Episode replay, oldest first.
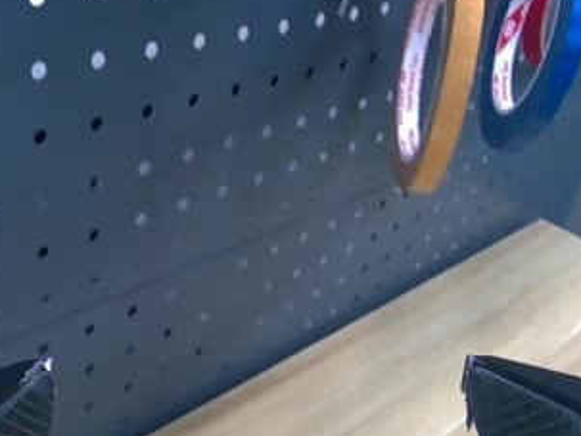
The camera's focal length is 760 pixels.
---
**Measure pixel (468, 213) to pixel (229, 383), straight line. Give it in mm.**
Approx. 244 millimetres.

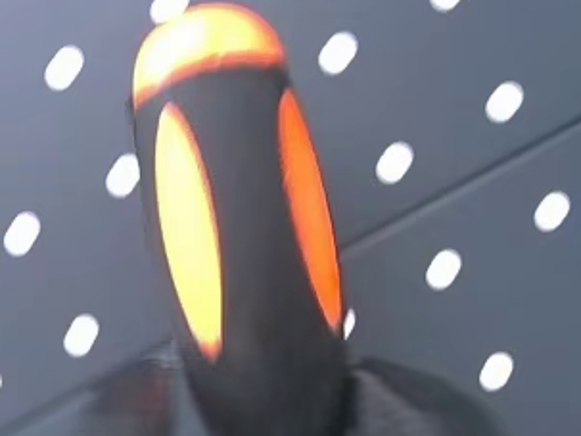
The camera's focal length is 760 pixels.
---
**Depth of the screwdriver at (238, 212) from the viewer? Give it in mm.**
Approx. 87 millimetres.

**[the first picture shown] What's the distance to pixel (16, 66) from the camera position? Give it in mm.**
Approx. 242 millimetres.

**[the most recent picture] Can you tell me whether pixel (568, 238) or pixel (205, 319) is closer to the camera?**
Pixel (205, 319).

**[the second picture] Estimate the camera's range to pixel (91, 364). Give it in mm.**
Approx. 149 millimetres.

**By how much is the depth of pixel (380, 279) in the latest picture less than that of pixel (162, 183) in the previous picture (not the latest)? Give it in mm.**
162 millimetres.

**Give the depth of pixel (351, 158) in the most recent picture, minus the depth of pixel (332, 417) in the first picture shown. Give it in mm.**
-270 millimetres.

